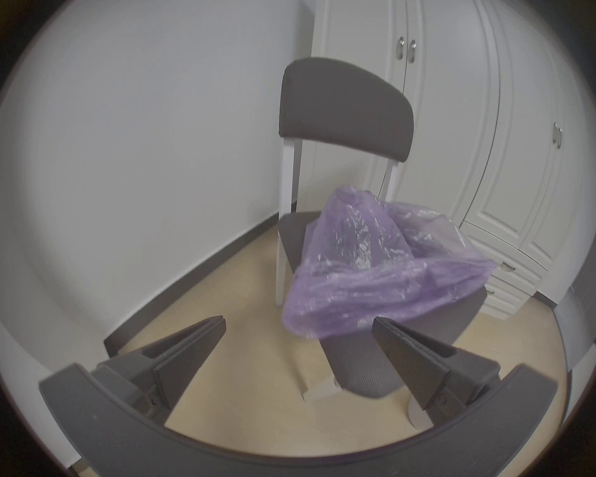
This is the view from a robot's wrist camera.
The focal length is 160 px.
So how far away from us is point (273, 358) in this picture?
46.8 centimeters
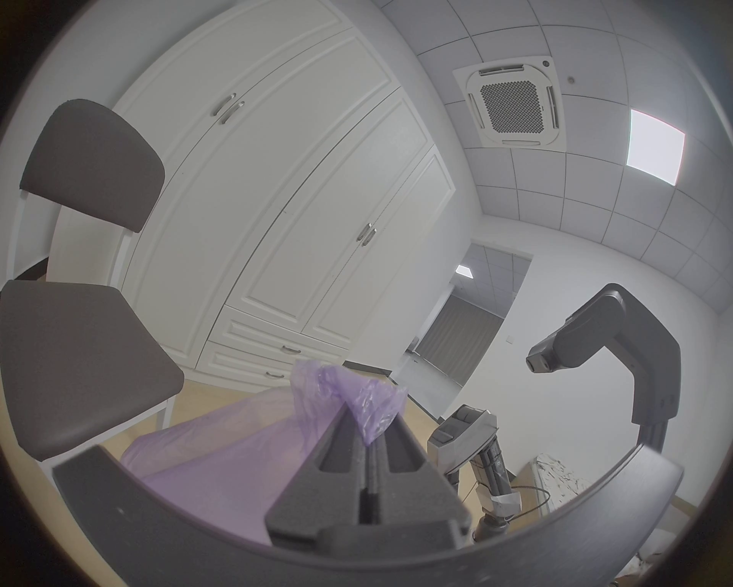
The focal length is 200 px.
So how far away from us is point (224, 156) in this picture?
49.5 centimeters
